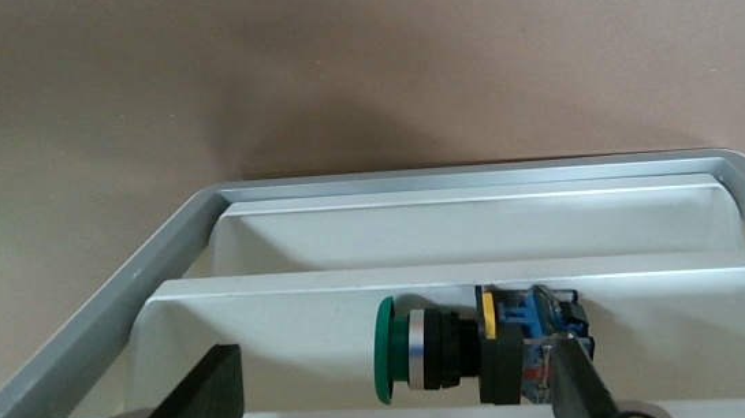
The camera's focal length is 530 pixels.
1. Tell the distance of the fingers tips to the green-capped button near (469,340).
Roughly 3.4 centimeters
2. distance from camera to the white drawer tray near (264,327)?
Roughly 21.4 centimeters
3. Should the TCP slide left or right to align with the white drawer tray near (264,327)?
Left
